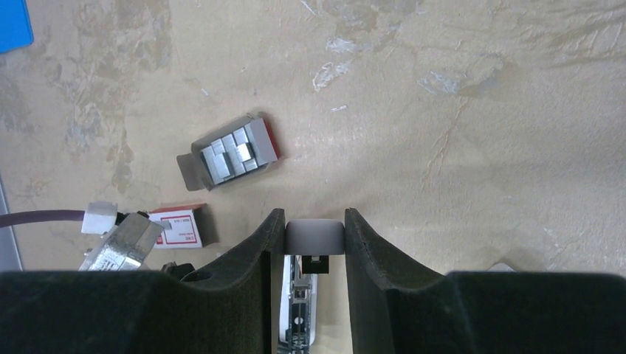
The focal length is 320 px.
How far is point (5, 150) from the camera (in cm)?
45.0
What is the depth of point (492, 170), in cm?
19.3
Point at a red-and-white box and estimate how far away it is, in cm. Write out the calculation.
Pixel: (181, 237)
Edge pixels: (177, 206), (178, 247)
Size in the image = √((178 - 177)² + (247 - 206)²) = 41 px
Actual size ≈ 3.9 cm
Depth = focal length · actual size / size in the image = 320 · 3.9 / 41 = 30.4 cm
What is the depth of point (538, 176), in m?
0.184
